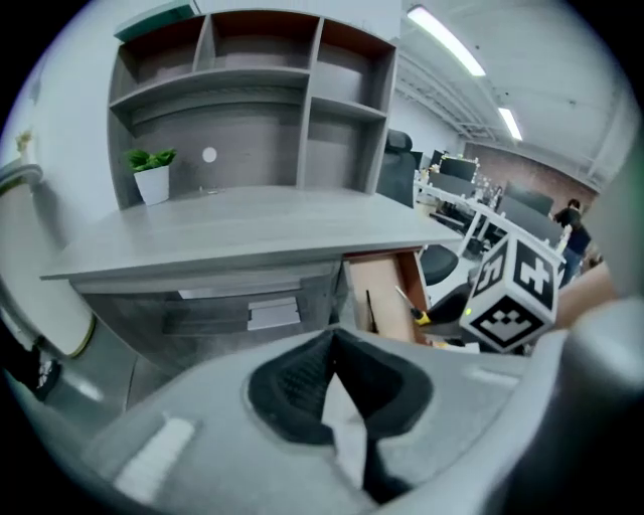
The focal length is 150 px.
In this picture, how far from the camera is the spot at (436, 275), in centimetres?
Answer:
64.5 centimetres
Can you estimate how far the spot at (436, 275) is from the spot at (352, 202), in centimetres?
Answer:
57.9 centimetres
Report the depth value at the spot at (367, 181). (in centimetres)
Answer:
52.3 centimetres
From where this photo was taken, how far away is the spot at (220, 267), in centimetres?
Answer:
17.9 centimetres
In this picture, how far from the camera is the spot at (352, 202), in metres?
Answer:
0.376 metres
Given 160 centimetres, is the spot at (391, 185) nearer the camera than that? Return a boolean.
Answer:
True
